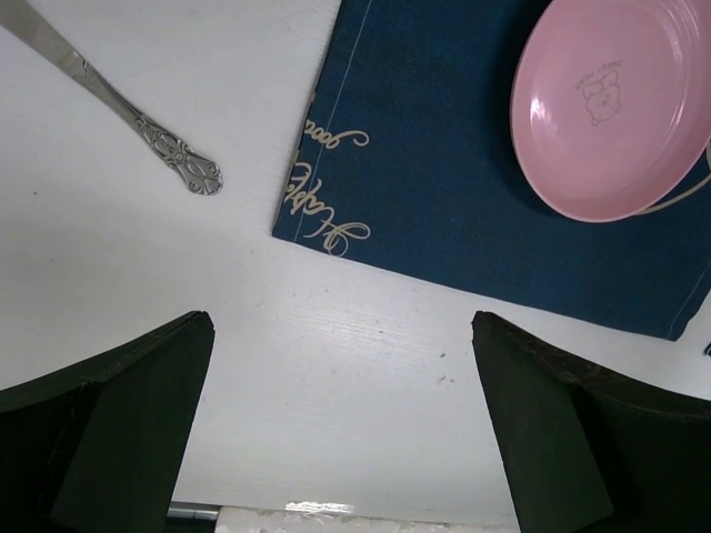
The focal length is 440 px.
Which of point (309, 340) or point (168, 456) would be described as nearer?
point (168, 456)

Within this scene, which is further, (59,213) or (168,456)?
(59,213)

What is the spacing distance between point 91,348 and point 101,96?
0.19 metres

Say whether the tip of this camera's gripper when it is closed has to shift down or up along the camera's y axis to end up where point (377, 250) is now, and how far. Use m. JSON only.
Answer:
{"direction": "up", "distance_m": 0.034}

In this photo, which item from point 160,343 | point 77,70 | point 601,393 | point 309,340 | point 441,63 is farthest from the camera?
point 309,340

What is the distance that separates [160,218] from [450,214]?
22.6 centimetres

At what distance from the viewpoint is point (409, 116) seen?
12.86 inches

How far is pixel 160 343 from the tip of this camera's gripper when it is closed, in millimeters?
59

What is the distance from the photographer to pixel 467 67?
32.4cm

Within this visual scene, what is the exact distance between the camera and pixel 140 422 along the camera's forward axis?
3.97 inches

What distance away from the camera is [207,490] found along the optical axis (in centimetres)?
40.7

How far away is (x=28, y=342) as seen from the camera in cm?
32.1

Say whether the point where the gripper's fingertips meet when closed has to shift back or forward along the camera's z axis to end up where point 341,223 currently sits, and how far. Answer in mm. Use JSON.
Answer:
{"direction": "forward", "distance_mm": 193}

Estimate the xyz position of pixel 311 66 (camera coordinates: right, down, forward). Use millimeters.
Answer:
(-33, -144, 301)

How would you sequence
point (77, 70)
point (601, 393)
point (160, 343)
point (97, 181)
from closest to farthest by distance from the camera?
point (601, 393) < point (160, 343) < point (77, 70) < point (97, 181)

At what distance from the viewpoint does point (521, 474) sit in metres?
0.11

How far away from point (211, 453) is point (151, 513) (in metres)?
0.32

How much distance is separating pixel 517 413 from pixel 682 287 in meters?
0.46

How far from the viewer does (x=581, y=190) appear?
373 millimetres

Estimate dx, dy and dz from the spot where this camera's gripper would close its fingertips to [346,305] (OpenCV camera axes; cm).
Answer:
(-0.5, 1.2, 22.3)

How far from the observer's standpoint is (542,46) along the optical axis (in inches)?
12.42

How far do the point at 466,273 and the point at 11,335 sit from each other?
0.36 meters

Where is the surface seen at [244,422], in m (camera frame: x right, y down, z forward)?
(-0.103, 0.135, 0.391)

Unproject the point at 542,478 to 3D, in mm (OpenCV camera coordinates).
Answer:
(41, 46, 95)

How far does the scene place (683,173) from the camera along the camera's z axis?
14.71 inches

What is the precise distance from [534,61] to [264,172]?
21.6 centimetres

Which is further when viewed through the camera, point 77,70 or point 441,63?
point 441,63
